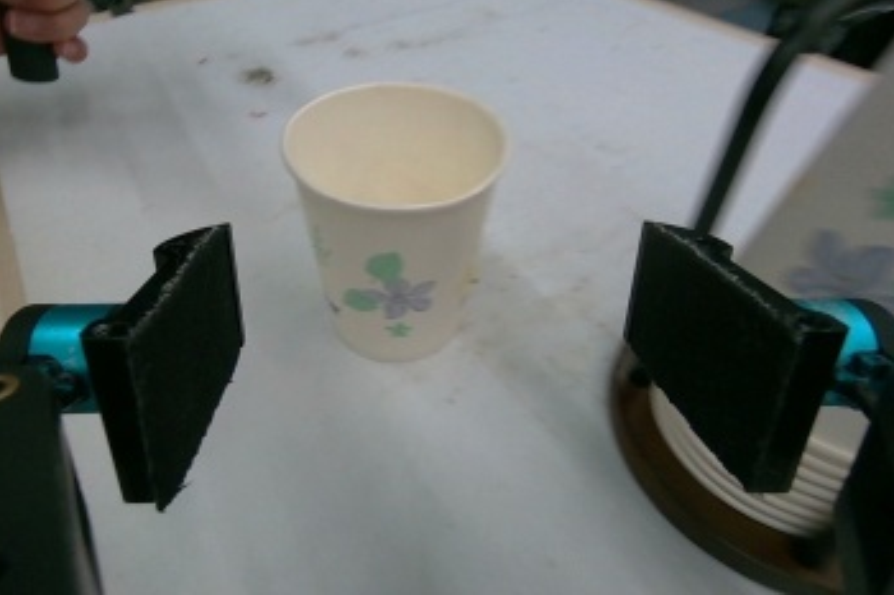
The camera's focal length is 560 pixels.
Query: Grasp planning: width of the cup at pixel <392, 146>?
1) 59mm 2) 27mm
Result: 1)
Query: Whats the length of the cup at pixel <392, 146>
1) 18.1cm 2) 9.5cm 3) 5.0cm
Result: 2)
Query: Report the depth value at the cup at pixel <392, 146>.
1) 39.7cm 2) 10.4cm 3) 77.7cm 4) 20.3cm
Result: 4)
